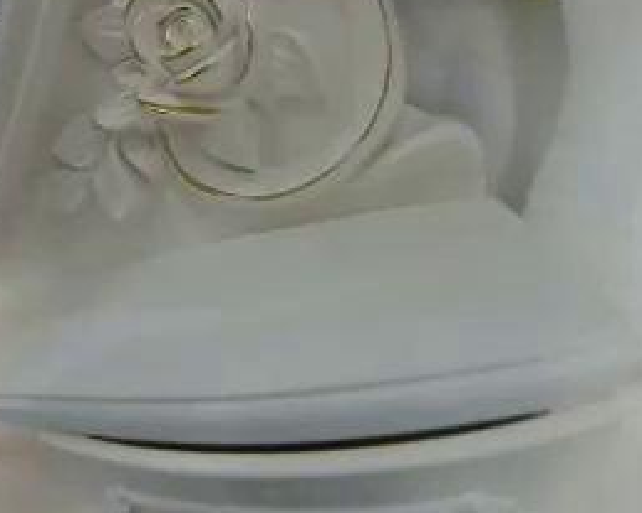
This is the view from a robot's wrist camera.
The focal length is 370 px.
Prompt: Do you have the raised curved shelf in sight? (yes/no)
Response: Yes

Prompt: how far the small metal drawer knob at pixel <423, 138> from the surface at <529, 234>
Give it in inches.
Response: I don't see the small metal drawer knob anywhere in the frame.

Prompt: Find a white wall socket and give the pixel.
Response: I'd need a view that shows the white wall socket, and this one doesn't.

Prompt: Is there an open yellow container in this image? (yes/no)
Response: No

